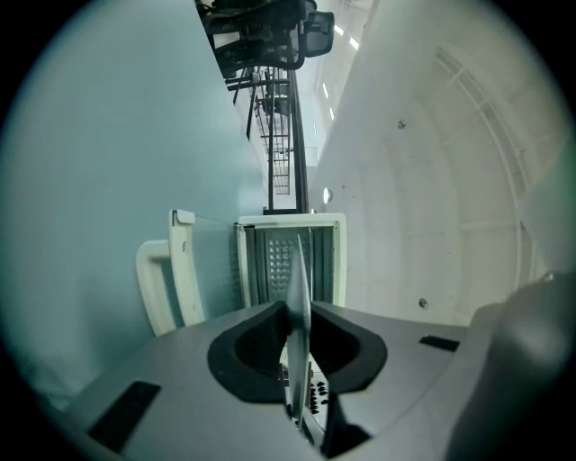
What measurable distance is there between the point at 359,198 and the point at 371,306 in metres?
3.29

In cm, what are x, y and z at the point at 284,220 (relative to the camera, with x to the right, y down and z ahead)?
(-1.2, -3.0, 29.3)

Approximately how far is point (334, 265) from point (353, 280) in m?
4.71

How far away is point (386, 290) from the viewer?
2.95 meters

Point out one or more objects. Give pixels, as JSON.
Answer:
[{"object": "lowered door", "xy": [184, 271]}]

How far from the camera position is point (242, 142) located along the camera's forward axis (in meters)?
0.36

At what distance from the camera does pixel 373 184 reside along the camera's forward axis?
3285 millimetres

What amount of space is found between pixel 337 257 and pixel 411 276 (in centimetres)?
333.2

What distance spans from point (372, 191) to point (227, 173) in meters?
4.07

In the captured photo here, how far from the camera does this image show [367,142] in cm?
277.4

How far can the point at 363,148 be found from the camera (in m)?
2.99

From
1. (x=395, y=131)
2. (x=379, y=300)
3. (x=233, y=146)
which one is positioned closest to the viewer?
(x=233, y=146)

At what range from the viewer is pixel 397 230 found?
2.71 m

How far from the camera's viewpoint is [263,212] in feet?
2.57

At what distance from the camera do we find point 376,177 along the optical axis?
3125 millimetres

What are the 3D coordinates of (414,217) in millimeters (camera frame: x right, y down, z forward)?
(2558, -344, 2224)

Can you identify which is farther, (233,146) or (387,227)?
(387,227)

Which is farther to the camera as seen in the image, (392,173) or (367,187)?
(367,187)
